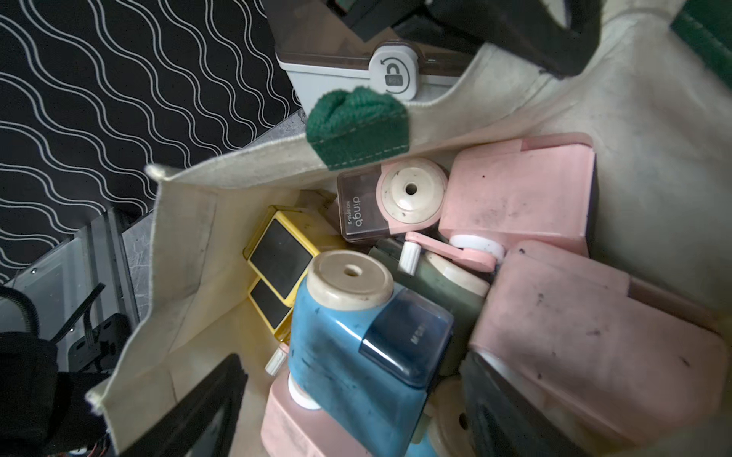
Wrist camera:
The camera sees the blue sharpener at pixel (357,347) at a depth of 10.4 centimeters.
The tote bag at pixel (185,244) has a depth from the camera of 12.5 centimeters.
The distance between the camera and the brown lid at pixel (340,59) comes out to 27.8 centimeters.
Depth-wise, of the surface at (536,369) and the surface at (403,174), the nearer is the surface at (536,369).
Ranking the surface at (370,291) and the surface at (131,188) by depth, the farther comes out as the surface at (131,188).
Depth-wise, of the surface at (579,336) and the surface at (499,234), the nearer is the surface at (579,336).
